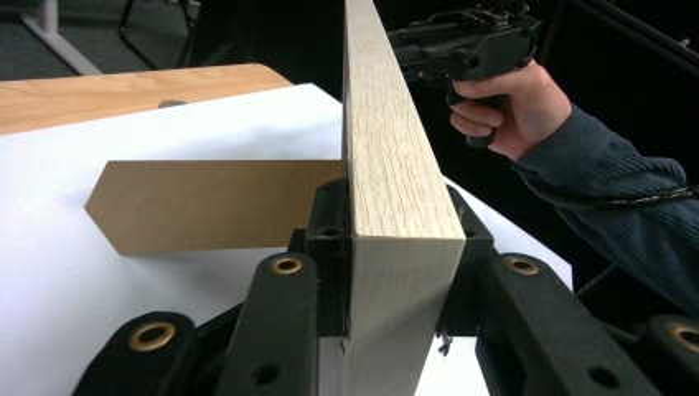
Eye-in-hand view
### how far point [630, 101] from point [116, 251]
Report lengths in cm.
99.2

### Which of these is closer to the viewer: point [470, 282] or point [630, 101]?
point [470, 282]

### which is deeper point [221, 50] or point [116, 251]
point [221, 50]

### quick q: point [323, 150] farther from cam than point [643, 220]? (yes/no)
yes

### How far off is point [109, 169] from whoever took this picture (cm)?
24.3

### Could you work out the distance between point [109, 169] and point [643, 220] (cm)?
42.8

